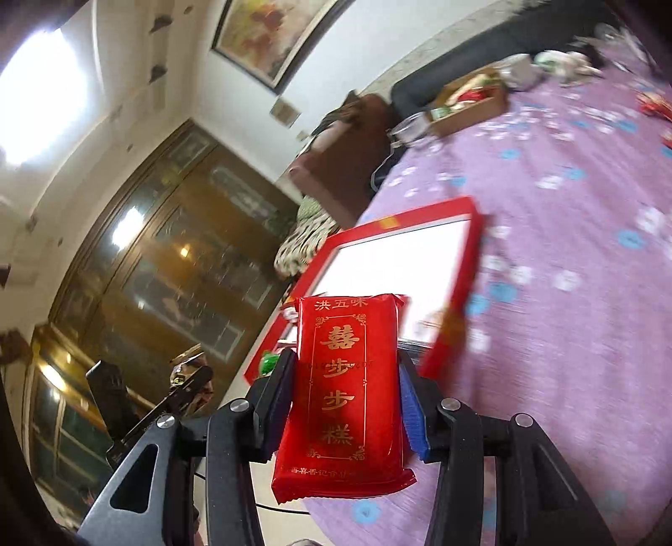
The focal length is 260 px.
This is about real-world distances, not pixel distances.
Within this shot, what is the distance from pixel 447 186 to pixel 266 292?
3012 mm

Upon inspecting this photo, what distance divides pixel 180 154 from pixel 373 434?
363.8 cm

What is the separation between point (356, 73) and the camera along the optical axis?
56.34 inches

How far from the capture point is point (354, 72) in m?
1.432

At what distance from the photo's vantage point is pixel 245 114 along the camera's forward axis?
7.396 feet

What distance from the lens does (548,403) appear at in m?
0.099

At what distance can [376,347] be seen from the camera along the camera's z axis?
110 mm

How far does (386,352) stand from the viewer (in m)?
0.108

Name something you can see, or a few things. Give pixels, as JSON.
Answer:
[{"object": "purple flowered tablecloth", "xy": [567, 336]}]

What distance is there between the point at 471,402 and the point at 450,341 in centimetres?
5.0

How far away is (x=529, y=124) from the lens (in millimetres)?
232

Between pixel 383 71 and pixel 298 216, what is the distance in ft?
5.932

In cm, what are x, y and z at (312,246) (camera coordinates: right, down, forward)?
(-23.3, -33.3, 198.7)

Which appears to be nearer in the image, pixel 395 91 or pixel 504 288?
pixel 504 288

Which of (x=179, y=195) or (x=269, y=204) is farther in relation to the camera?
(x=269, y=204)

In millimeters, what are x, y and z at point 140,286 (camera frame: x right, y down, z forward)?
(-2316, -30, 2316)

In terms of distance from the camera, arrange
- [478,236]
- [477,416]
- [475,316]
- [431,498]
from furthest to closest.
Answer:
[478,236], [475,316], [431,498], [477,416]

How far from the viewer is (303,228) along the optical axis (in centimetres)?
260.0
